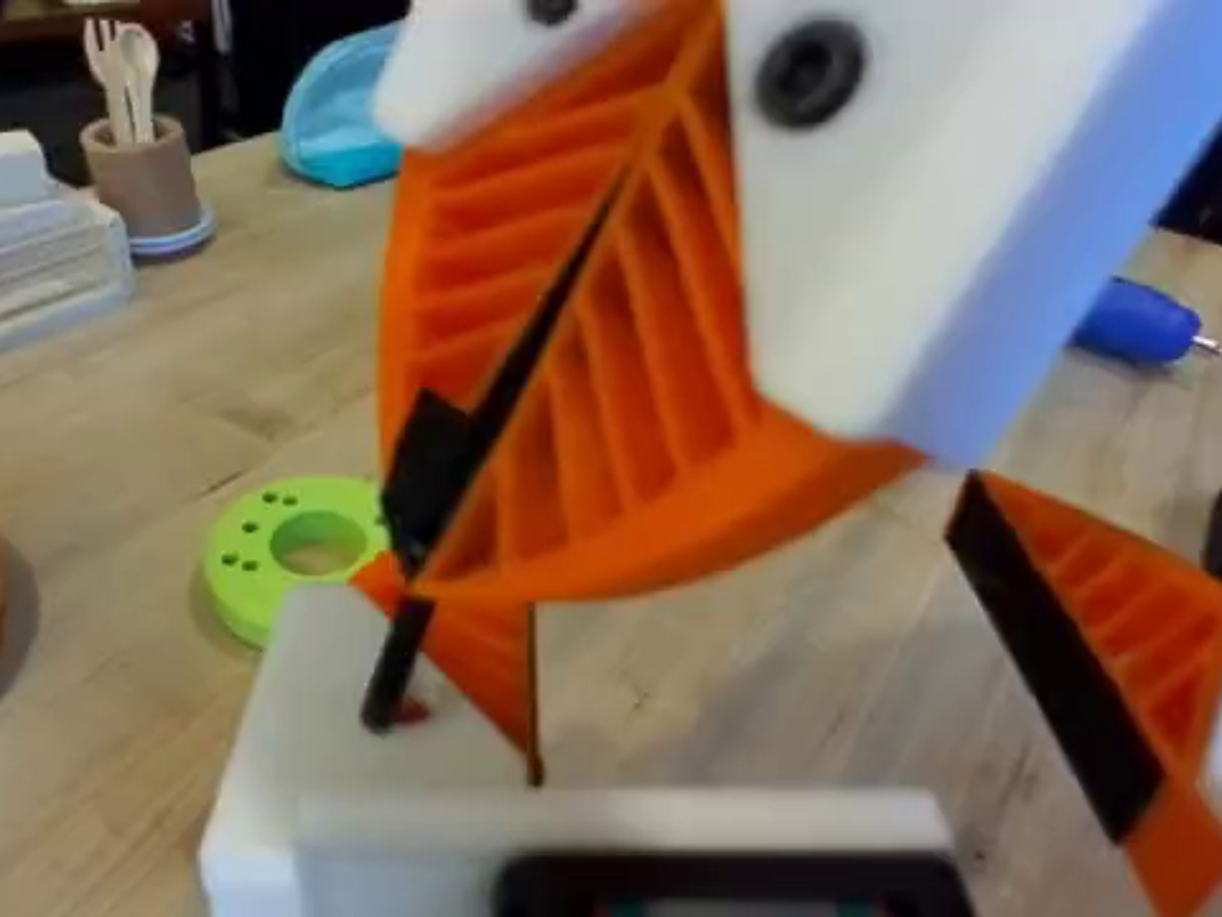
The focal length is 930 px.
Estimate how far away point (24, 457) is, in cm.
42.4
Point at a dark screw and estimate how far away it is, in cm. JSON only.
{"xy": [813, 67], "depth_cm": 10.1}
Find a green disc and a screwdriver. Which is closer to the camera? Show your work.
Green disc: pixel (299, 533), depth ≈ 38.7 cm
Screwdriver: pixel (1141, 327), depth ≈ 56.5 cm
Compare the depths: 38.7 < 56.5
Closer to the camera: green disc
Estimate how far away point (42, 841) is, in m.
0.287
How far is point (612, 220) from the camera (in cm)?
12.3
